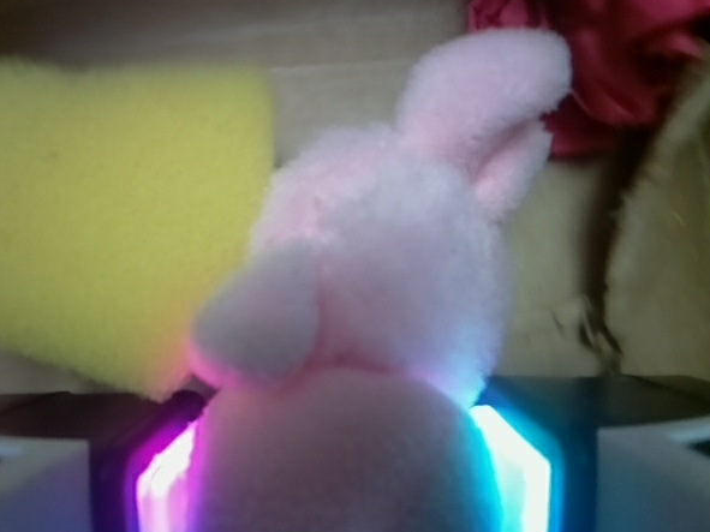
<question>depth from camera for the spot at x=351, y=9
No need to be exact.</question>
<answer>approx. 9cm</answer>
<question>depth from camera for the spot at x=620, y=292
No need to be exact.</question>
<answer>approx. 9cm</answer>
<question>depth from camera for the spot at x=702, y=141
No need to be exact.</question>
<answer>approx. 10cm</answer>
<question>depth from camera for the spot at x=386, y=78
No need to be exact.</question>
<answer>approx. 9cm</answer>
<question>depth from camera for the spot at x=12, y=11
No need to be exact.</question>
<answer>approx. 7cm</answer>
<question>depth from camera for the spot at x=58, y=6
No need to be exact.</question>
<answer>approx. 8cm</answer>
